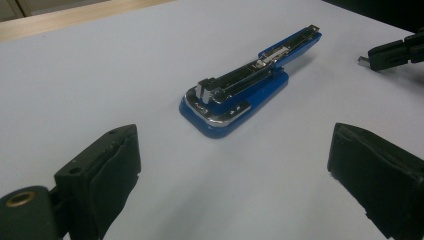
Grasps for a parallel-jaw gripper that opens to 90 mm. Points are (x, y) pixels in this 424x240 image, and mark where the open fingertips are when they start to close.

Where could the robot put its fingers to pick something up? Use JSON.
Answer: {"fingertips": [[237, 63], [293, 98]]}

